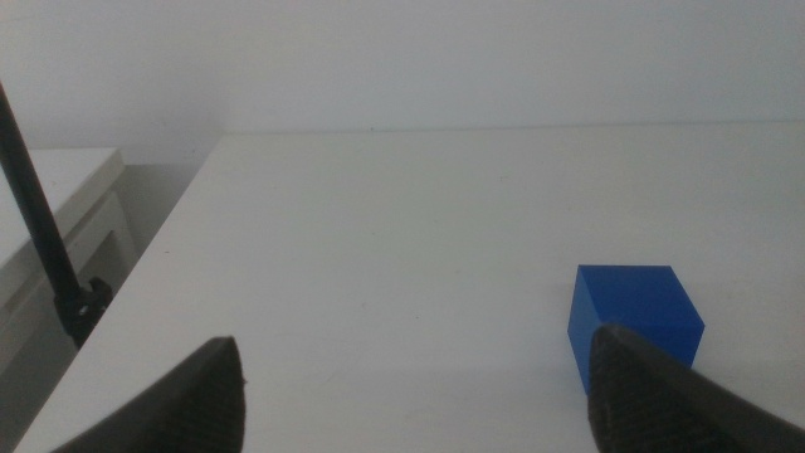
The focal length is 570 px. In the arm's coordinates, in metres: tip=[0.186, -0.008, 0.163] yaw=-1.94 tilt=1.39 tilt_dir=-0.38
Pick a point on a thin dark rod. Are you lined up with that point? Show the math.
Thin dark rod: at (45, 239)
Going straight down, the gripper lands: below the image
Offset right in the image ≈ -0.269 m
Offset up in the image ≈ 0.277 m
Image right, in the arm's axes = (cos(yaw), sin(yaw)) = (cos(-1.94), sin(-1.94)) = (-0.361, -0.933)
Image up, in the arm's axes = (-sin(yaw), cos(yaw)) = (0.933, -0.361)
Move = offset right · image right + offset up · image up = -0.269 · (-0.361, -0.933) + 0.277 · (0.933, -0.361) = (0.356, 0.151) m
New position = tip + move = (0.186, -0.008) + (0.356, 0.151) = (0.542, 0.143) m
Length of the move = √(0.356² + 0.151²) = 0.387 m
Lined up (within 0.02 m)? 0.387 ≥ 0.02, so no
